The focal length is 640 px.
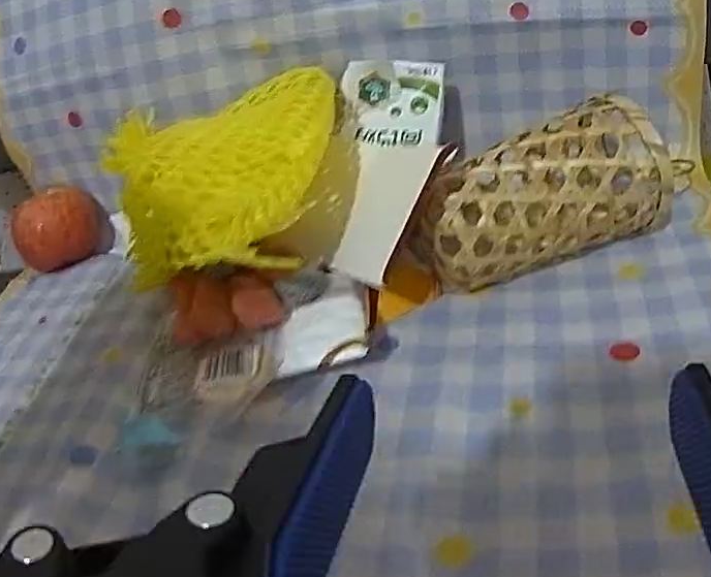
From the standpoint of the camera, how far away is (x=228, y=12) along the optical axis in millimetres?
416

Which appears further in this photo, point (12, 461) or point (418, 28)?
point (418, 28)

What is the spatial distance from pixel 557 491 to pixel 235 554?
19.4cm

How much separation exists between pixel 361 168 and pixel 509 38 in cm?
14.5

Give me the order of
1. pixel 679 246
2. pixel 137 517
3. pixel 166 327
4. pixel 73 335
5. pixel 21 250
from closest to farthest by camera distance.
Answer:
pixel 137 517 < pixel 679 246 < pixel 166 327 < pixel 73 335 < pixel 21 250

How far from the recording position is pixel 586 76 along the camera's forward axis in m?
0.401

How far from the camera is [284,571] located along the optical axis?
75mm

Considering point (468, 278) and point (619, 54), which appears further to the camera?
point (619, 54)

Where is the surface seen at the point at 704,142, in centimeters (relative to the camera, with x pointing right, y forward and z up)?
(25.9, 41.8, 10.9)

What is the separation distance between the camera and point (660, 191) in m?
0.318

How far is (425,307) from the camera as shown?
356 mm

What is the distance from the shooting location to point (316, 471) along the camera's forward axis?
9.2 cm

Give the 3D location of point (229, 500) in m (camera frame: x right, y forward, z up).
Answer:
(-0.018, 0.084, -0.029)

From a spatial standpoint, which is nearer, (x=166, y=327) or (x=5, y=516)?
(x=5, y=516)

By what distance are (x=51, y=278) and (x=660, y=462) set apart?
1.550 feet

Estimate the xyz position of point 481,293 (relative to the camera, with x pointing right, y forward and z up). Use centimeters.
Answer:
(7.1, 35.6, -0.3)

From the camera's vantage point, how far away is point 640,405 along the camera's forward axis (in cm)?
26.1

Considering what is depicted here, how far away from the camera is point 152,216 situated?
34.4cm

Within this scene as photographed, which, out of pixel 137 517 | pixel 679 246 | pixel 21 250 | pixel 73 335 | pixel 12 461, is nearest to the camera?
pixel 137 517

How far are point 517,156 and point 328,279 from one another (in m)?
0.121

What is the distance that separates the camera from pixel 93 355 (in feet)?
1.232

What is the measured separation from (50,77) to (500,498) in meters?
0.454

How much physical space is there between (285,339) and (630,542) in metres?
0.185
